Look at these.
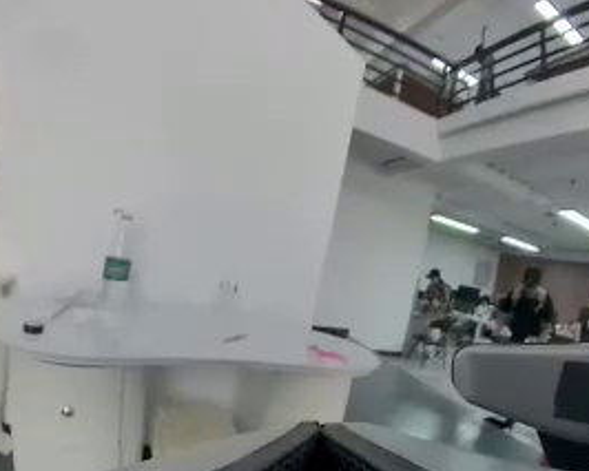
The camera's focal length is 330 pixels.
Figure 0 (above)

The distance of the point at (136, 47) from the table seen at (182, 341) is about 3.5 feet.
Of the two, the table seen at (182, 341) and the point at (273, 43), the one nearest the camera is the table seen at (182, 341).
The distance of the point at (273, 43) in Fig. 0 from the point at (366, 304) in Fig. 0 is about 11.0 feet.
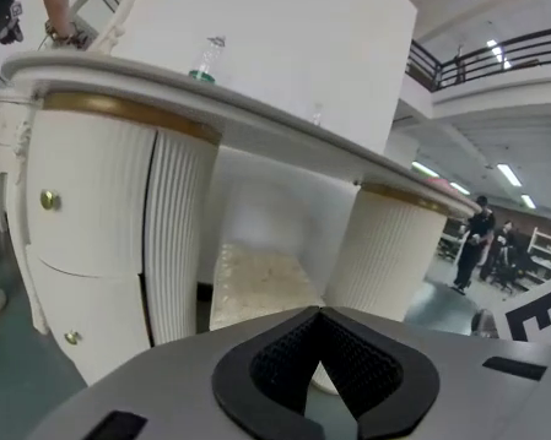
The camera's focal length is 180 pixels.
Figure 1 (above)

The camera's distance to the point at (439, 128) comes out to 6.3 feet.
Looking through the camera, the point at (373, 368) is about 0.2 feet away.
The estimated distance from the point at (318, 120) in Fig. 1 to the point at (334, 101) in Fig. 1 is 0.4 feet.
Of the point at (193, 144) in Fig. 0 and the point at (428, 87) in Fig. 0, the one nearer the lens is the point at (193, 144) in Fig. 0.
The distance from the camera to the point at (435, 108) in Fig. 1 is 5.9 feet.
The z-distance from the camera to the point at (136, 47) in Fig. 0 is 3.7 feet.
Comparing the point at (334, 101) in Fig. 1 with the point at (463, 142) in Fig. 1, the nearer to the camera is the point at (334, 101) in Fig. 1.
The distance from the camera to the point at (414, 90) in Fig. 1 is 5.9 feet.
